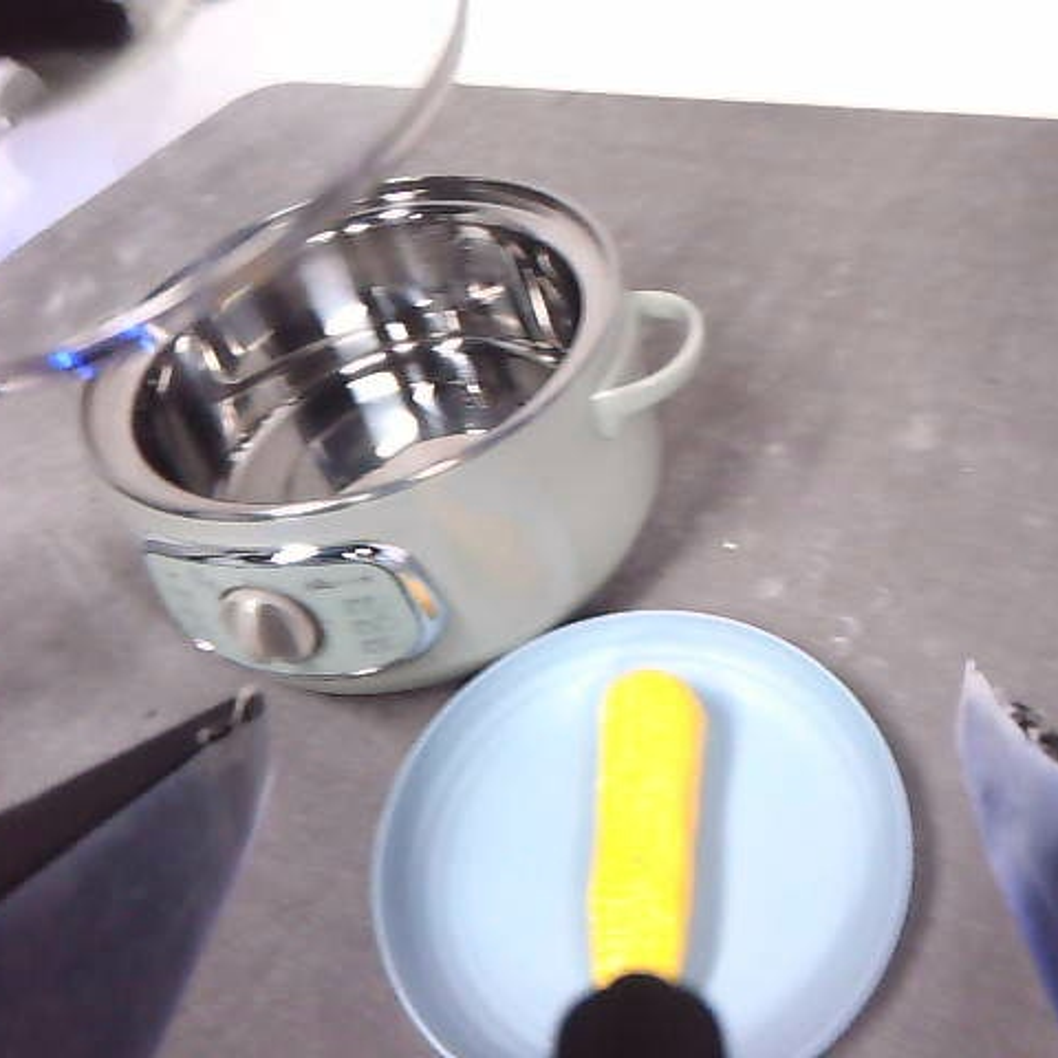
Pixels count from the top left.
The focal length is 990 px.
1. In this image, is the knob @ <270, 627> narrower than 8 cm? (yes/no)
yes
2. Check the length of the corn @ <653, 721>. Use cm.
11.1 cm
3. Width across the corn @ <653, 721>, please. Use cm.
3.6 cm
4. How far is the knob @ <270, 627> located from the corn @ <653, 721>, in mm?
152 mm
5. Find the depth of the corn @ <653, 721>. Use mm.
383 mm
